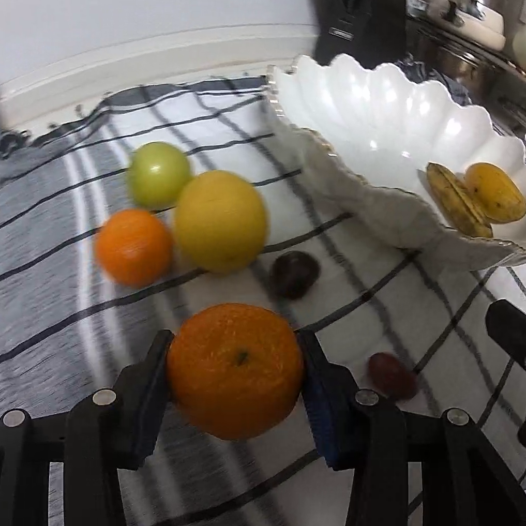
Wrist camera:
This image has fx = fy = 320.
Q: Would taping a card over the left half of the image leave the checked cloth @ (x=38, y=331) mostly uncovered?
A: No
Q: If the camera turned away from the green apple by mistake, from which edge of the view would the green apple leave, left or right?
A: Left
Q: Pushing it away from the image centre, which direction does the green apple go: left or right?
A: Left
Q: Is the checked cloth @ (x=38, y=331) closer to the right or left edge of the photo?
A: Left
